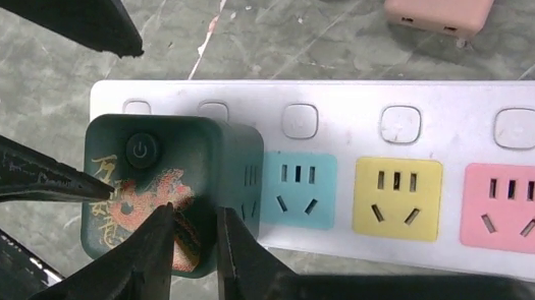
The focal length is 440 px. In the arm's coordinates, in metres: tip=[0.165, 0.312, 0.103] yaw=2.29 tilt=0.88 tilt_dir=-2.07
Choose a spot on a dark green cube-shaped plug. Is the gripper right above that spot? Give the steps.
Dark green cube-shaped plug: pixel (180, 160)
Where the gripper would land: (197, 216)
Error right in the picture ≈ -0.007 m
Error up in the picture ≈ 0.019 m
Picture right, in the arm's axes = (cos(yaw), sin(yaw)) = (cos(2.29), sin(2.29)) = (-0.659, 0.752)
Picture up, in the arm's axes = (-sin(yaw), cos(yaw)) = (-0.752, -0.659)
Move = error right * picture right + error up * picture up = -0.007 * (-0.659, 0.752) + 0.019 * (-0.752, -0.659) = (-0.010, -0.018) m
New position = tip + move = (0.165, 0.312) + (-0.010, -0.018) = (0.155, 0.294) m
Length of the move = sqrt((-0.010)^2 + (-0.018)^2) = 0.021 m
Lined up (within 0.02 m)? 0.021 >= 0.02, so no
